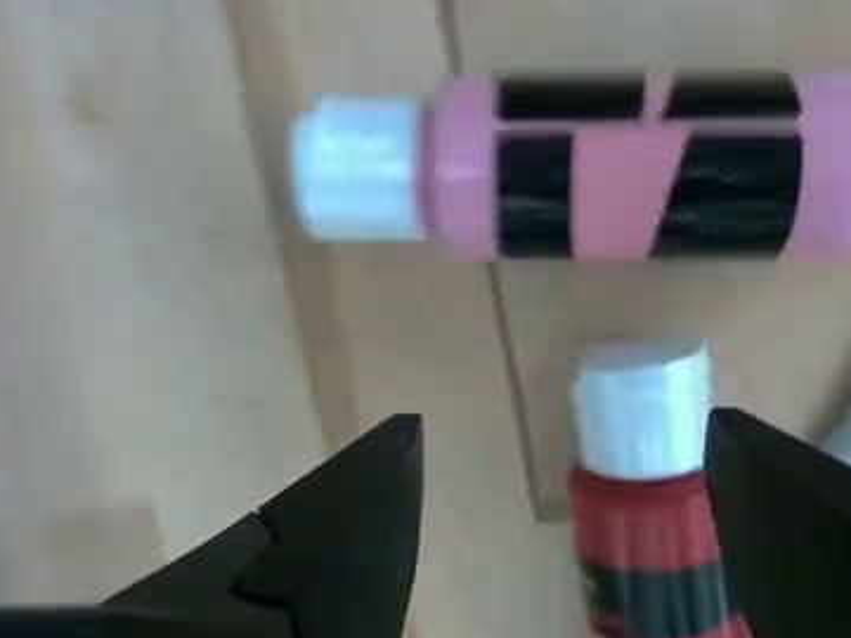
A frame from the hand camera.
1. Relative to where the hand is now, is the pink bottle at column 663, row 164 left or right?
Right
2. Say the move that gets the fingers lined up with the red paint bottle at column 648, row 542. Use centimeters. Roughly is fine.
2 cm right, then 3 cm down
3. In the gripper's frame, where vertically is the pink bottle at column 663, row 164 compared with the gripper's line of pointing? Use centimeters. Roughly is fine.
4 cm up
